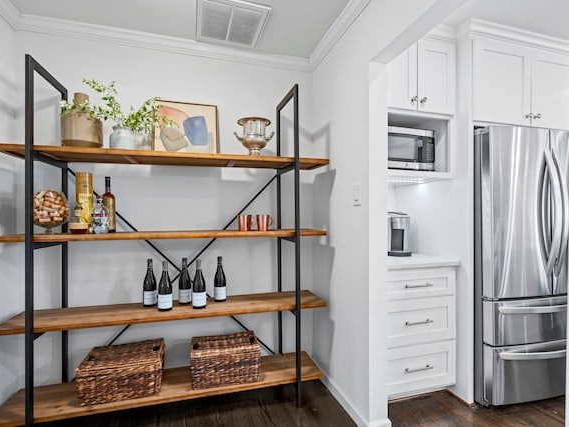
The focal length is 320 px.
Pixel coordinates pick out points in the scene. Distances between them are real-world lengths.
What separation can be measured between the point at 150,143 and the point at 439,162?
1960mm

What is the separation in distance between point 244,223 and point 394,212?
1300 mm

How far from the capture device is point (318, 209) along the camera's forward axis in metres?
2.49

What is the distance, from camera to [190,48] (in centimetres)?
226

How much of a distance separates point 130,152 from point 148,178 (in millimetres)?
468

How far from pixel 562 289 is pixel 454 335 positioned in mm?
757

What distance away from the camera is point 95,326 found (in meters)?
1.72

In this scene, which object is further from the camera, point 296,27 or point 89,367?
point 296,27

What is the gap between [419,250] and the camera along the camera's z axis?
2609mm

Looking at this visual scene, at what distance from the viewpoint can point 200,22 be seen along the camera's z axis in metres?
2.01

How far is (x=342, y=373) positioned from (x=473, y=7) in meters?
2.40

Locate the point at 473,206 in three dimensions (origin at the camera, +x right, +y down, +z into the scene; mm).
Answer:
(1233, -46, 2162)

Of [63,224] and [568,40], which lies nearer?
[63,224]

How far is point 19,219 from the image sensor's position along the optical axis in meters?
1.96

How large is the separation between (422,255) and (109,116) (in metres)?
2.35

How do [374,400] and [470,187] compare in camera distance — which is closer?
[374,400]

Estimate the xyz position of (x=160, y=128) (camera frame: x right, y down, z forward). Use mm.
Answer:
(-770, -527, 1977)

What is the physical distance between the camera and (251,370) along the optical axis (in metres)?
1.96

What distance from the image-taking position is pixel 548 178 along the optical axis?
6.99 feet

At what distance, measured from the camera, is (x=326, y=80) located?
7.57ft

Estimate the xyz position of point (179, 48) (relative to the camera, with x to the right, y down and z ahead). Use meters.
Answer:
(-0.74, -1.16, 2.25)
